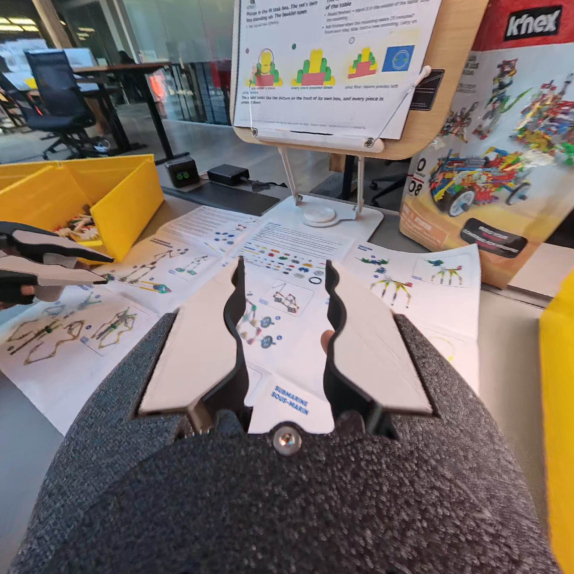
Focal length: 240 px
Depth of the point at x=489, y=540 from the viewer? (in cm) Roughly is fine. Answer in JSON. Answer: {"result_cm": 4}
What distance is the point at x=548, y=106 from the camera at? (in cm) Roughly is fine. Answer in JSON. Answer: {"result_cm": 24}
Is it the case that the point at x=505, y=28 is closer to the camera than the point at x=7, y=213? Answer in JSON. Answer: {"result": true}
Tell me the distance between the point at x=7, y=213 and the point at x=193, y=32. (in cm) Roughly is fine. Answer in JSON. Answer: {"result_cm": 549}
